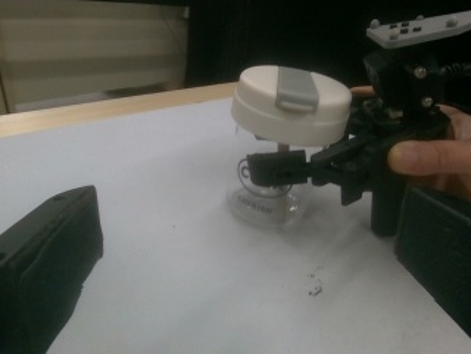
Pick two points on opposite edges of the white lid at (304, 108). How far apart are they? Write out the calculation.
Physical size ≈ 7.6 cm
Endpoints: (235, 96), (348, 116)
Apparent size = sqrt((348 - 235)^2 + (116 - 96)^2) = 115 px
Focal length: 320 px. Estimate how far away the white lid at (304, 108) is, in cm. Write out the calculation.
Depth = focal length * physical size / apparent size = 320 * 7.6 / 115 = 21.1 cm
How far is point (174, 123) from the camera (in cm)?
40.9
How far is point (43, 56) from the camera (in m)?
1.312
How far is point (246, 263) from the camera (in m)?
0.234
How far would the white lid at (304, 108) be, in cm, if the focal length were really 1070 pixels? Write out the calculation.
Depth = focal length * physical size / apparent size = 1070 * 7.6 / 115 = 70.7 cm
